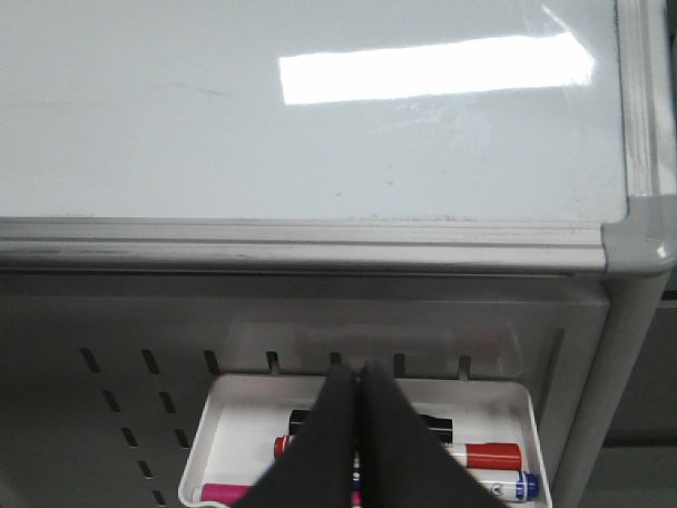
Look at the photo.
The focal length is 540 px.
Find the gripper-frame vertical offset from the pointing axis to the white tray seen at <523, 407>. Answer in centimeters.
down by 13.3
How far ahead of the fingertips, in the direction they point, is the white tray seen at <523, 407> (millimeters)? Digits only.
181
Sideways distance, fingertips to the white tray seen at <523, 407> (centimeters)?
right by 10.2
